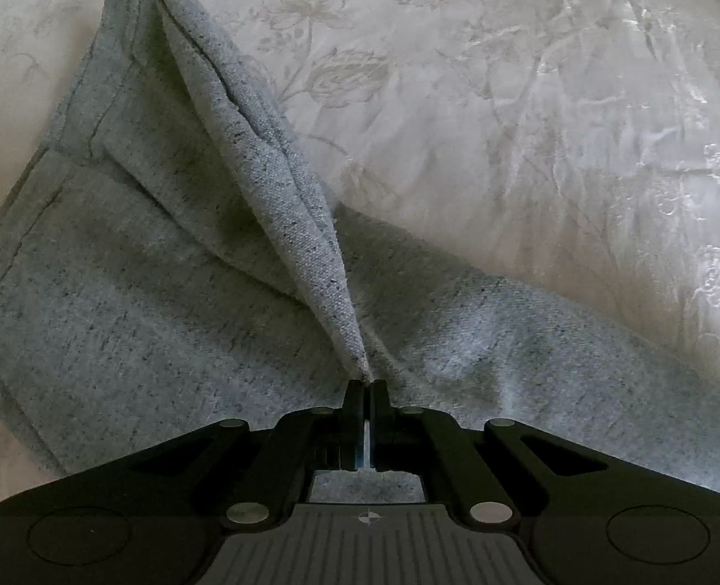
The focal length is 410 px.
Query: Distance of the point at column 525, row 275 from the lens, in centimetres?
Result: 22.7cm
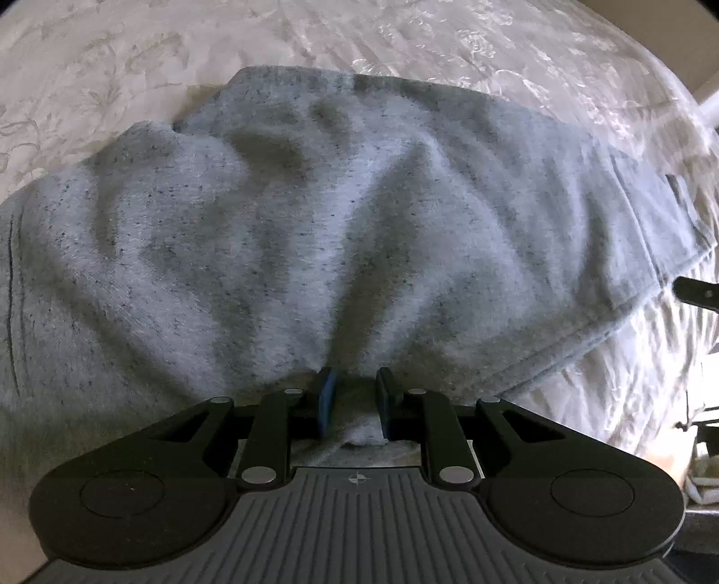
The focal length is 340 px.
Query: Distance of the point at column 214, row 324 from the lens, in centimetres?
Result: 13.3cm
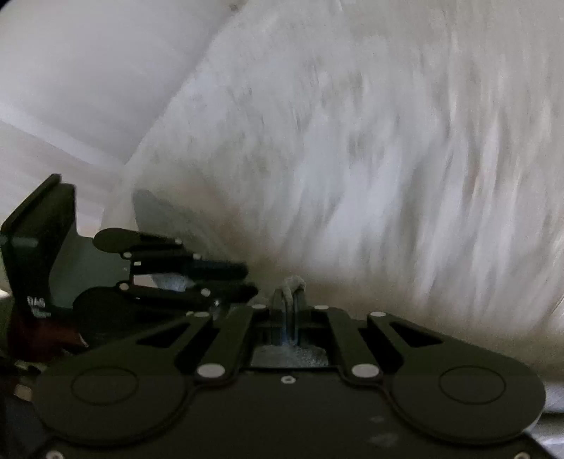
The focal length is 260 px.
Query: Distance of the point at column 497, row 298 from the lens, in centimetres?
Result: 13.7cm
